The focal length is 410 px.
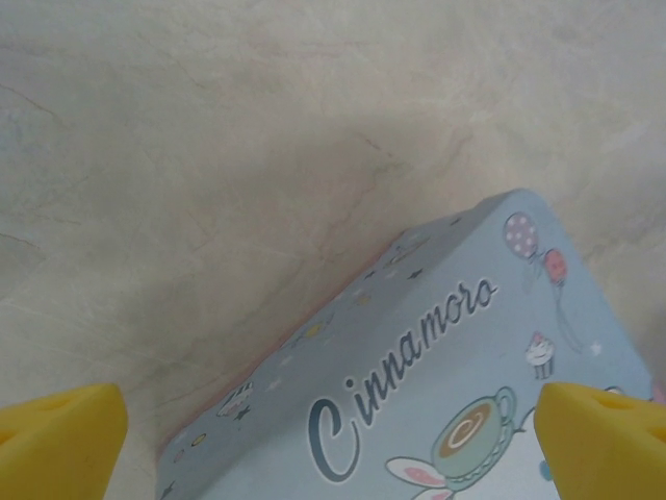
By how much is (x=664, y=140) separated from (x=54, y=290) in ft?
1.37

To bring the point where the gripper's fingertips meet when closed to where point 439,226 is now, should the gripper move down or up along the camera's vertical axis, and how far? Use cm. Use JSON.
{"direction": "up", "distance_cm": 4.6}

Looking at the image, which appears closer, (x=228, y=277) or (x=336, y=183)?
(x=228, y=277)

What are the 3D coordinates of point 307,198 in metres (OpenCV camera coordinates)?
(-0.010, -0.026, 0.202)

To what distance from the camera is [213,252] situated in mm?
183

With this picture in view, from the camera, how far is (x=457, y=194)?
0.776 ft

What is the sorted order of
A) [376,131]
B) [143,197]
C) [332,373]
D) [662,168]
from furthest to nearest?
[662,168] → [376,131] → [143,197] → [332,373]

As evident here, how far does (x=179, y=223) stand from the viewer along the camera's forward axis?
0.18 m

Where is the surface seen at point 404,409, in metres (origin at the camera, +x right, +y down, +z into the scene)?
(0.024, 0.048, 0.124)

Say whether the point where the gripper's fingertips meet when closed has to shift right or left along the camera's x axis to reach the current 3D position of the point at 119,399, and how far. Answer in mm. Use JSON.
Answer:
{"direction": "left", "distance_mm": 48}

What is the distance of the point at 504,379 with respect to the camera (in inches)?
5.49

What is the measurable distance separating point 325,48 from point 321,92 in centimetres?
2.5

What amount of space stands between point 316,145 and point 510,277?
0.372 ft

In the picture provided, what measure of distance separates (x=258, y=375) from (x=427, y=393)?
0.07m

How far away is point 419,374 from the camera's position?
0.419 ft

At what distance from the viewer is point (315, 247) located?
20.1 cm

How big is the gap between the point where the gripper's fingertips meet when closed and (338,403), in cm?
2.5

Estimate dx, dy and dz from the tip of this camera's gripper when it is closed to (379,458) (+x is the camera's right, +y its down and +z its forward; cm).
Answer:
(1.5, 2.6, 2.7)

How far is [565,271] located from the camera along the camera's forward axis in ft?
0.51

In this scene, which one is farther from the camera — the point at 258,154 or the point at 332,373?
the point at 258,154

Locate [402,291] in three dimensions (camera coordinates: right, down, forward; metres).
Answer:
(0.025, 0.013, 0.135)

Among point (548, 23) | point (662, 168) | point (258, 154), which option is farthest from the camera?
point (662, 168)

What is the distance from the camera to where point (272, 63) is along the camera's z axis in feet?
0.67

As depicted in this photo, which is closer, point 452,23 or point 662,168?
point 452,23

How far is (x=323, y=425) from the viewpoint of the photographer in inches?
4.48

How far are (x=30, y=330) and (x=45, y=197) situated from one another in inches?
2.06

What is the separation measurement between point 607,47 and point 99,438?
39.2 cm
